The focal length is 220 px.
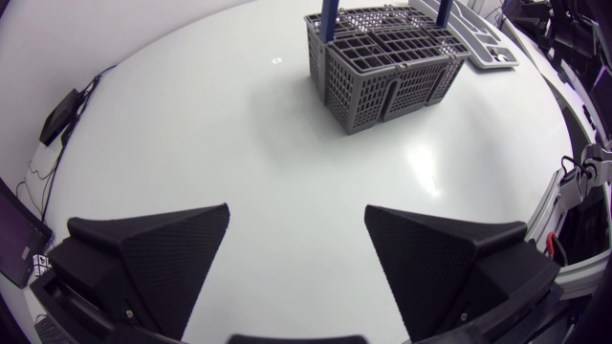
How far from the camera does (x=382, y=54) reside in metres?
0.21

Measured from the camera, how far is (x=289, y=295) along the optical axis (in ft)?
0.70

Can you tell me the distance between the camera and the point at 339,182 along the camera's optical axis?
0.28 m

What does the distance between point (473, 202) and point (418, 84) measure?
194 mm

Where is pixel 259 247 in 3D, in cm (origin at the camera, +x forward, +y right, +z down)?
(24.5, -4.5, 11.1)

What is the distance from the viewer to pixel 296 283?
8.72 inches

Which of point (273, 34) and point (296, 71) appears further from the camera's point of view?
point (273, 34)

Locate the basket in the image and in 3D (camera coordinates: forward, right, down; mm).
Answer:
(387, 71), at (203, 96, -89)

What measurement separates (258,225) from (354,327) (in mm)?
176

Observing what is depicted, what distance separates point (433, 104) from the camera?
1.056 ft

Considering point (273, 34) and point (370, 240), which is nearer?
point (370, 240)

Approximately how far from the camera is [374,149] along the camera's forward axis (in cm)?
29.3

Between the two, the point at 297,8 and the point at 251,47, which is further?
the point at 297,8

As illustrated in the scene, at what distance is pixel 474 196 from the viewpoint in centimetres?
24.4

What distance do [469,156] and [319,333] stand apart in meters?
0.34

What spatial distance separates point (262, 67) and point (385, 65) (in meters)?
0.26

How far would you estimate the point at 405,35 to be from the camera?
0.24 meters

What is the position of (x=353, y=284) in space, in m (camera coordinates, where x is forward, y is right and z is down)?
(0.215, 0.066, 0.150)
